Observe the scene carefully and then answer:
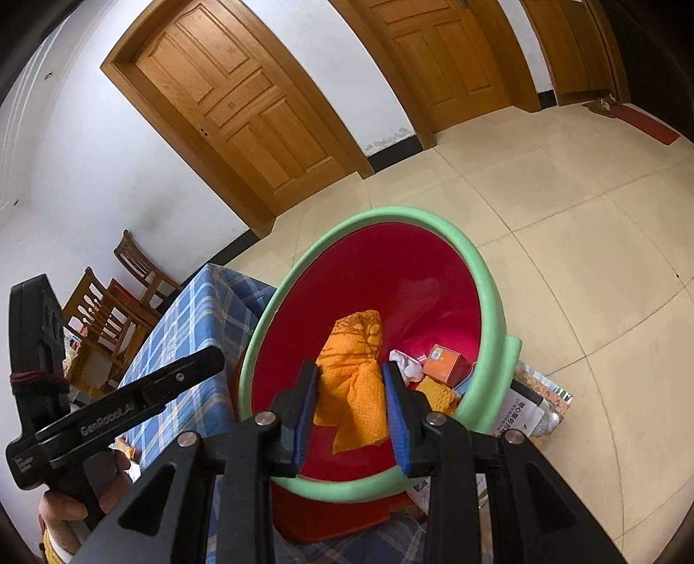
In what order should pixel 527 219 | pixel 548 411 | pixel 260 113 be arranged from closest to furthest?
pixel 548 411 < pixel 527 219 < pixel 260 113

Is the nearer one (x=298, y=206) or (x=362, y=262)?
(x=362, y=262)

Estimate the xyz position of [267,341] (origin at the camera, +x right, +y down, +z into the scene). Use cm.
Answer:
(-8.8, 4.4, 28.4)

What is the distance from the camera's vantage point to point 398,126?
53.03 inches

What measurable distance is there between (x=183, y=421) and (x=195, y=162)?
5.983ft

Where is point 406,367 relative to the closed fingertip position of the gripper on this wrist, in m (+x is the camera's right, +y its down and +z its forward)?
(0.088, 0.064, 0.261)

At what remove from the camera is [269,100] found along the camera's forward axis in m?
1.332

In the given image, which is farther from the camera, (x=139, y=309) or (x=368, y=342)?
(x=139, y=309)

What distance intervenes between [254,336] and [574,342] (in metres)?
0.704

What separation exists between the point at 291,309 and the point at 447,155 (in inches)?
56.32

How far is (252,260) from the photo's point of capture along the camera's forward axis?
1807 millimetres

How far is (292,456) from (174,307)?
0.476 meters

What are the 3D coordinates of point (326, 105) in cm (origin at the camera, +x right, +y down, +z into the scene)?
(-12.3, -113.1, 123.6)

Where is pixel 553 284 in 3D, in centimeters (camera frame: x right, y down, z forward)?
(59.1, -4.9, 59.9)

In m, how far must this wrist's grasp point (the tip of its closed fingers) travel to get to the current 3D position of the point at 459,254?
0.111

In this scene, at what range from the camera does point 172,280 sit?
2170 mm

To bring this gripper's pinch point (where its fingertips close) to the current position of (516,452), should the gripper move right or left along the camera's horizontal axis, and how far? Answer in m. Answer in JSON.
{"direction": "right", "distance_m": 0.047}

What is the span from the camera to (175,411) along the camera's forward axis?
0.735 ft

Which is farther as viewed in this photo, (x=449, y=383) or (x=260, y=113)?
(x=260, y=113)

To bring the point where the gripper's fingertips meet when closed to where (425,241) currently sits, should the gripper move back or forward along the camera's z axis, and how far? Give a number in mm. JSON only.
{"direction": "forward", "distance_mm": 93}

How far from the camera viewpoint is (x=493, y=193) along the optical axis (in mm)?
931

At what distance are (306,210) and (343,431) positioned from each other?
1.831m

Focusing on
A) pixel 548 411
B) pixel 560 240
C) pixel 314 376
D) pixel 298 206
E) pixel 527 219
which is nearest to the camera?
pixel 314 376

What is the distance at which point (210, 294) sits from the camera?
1.157 ft

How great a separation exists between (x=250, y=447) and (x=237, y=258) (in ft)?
7.144

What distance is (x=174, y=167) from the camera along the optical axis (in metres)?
1.411

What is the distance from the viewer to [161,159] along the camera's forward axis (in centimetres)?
133.8
